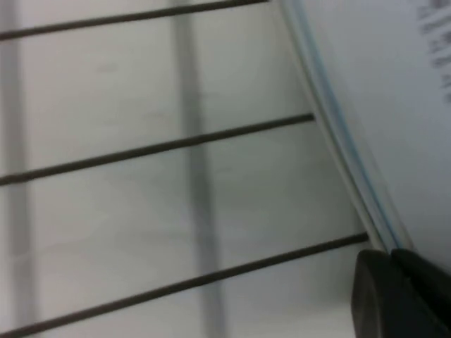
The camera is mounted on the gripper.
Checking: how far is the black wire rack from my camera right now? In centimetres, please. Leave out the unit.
13.3

